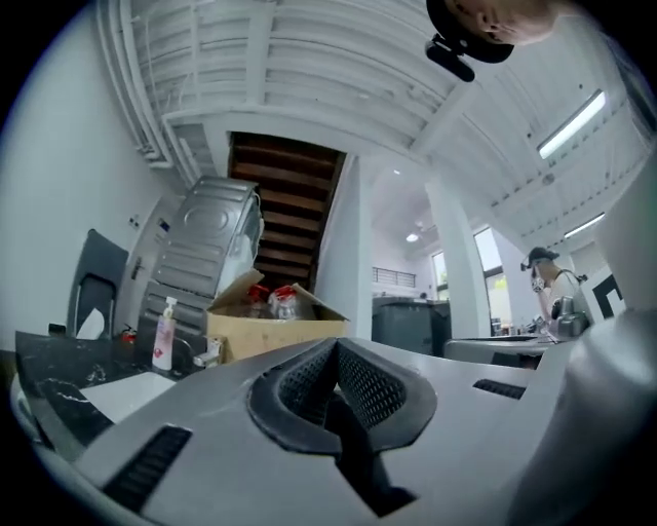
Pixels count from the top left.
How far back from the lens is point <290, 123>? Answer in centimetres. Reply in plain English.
Point <290, 123> lies at roughly 108.3 cm from the camera.

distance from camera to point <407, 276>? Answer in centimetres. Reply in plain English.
The z-distance from the camera to point <407, 276> is 644.0 cm.

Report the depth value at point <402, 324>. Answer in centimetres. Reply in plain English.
Point <402, 324> appears at a camera distance of 100.8 cm.

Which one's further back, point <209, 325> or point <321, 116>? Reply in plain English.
For point <209, 325> versus point <321, 116>, the deeper object is point <321, 116>.

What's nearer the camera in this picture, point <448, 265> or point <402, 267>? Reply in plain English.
Out of point <448, 265> and point <402, 267>, closest to the camera is point <448, 265>.

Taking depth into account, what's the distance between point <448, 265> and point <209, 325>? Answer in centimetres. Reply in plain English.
Point <209, 325> lies at a distance from point <448, 265> of about 163.9 cm.

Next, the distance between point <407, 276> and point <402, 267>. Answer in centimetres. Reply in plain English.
A string stretched from point <407, 276> to point <402, 267> would measure 45.1 cm.

